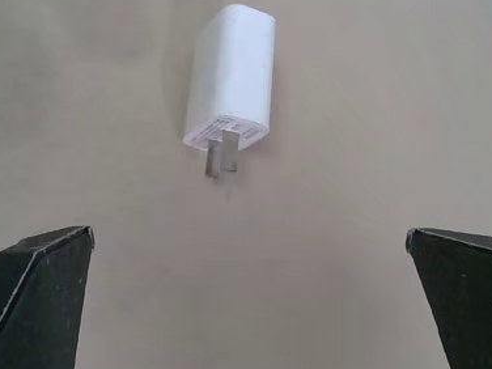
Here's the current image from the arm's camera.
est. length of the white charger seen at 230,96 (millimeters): 63
